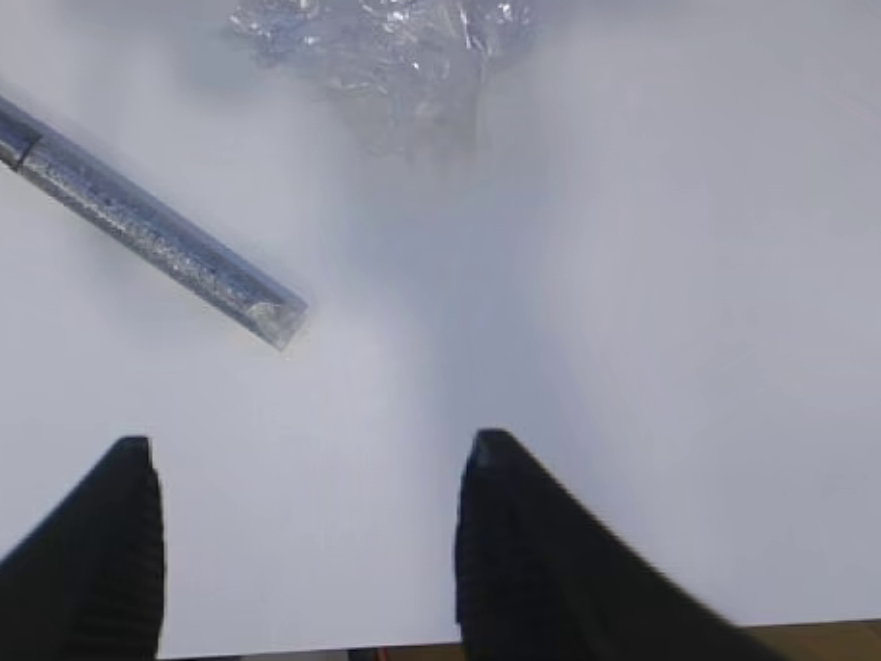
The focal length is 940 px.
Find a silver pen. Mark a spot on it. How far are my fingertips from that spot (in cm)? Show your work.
Where the fingertips would meet: pixel (304, 461), depth: about 12.1 cm
Silver pen: pixel (51, 162), depth: about 28.6 cm
Ahead = object depth - fingertip depth = 28.6 - 12.1 = 16.5 cm
Right of the fingertips: about -7.8 cm
Down from the fingertips: about -5.6 cm
Total distance = sqrt(ahead^2 + right^2 + down^2) = sqrt(16.5^2 + (-7.8)^2 + (-5.6)^2) = 19.1 cm
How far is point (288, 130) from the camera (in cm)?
29.3
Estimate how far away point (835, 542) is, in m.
0.31
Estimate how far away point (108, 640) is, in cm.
9.2
